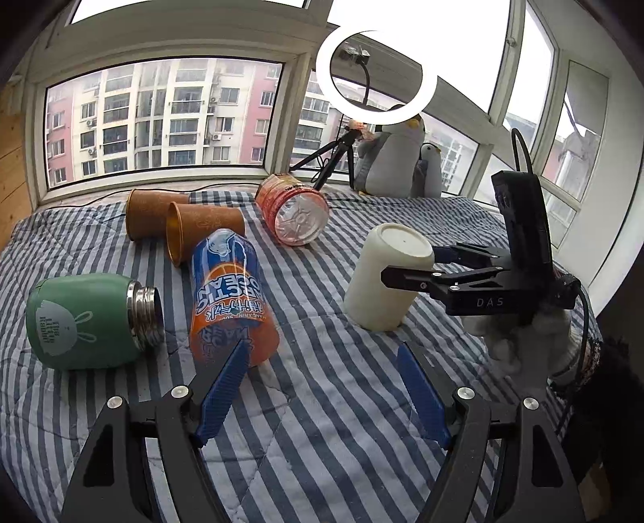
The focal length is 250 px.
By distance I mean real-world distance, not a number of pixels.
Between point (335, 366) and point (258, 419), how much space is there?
0.084 metres

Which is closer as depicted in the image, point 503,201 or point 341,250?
point 503,201

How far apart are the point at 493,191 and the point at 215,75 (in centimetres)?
145.8

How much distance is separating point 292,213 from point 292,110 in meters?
0.342

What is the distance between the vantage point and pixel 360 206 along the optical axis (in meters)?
0.536

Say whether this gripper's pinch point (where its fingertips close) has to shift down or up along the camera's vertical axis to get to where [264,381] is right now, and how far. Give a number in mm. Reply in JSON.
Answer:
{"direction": "down", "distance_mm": 50}

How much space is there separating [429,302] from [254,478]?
29.0 cm

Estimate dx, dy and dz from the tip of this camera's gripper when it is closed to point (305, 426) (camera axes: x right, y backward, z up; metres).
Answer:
(-0.013, -0.027, -0.077)

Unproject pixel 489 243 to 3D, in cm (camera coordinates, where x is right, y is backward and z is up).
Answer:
(45.6, -56.7, 8.4)

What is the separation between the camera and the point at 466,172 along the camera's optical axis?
3.130ft

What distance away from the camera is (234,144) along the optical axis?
54.1cm

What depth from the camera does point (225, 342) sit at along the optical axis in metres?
0.159

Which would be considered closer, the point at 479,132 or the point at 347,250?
the point at 347,250

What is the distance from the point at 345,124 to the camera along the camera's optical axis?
1.771ft

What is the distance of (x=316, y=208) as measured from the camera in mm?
331

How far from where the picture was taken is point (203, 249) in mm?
207

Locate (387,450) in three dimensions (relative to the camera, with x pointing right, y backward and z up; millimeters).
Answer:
(49, -149, -133)

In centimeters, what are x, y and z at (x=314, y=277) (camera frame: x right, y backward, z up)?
(-1.1, -30.4, -0.4)

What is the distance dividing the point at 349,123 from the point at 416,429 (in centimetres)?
58.4

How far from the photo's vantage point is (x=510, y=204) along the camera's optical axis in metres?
0.139

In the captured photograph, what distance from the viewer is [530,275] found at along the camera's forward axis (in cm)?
14.0

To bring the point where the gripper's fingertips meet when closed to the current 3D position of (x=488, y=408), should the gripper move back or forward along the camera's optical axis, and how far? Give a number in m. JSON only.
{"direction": "back", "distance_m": 0.072}

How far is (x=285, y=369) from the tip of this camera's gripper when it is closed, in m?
0.084

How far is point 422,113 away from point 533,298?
793mm

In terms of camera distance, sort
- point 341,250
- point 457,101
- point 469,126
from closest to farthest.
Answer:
point 341,250
point 457,101
point 469,126

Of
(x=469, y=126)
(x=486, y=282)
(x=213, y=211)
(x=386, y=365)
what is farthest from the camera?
(x=469, y=126)

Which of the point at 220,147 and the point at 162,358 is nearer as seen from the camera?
the point at 162,358
